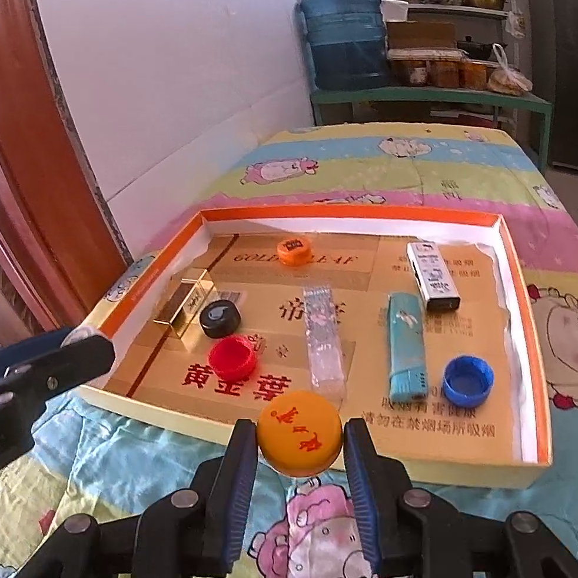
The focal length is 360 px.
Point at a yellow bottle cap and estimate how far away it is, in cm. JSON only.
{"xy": [301, 428], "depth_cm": 11.9}
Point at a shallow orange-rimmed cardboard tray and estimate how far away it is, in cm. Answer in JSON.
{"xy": [160, 382], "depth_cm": 24.5}
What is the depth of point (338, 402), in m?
0.210
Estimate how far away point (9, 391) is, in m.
0.093
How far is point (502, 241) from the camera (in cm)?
26.2
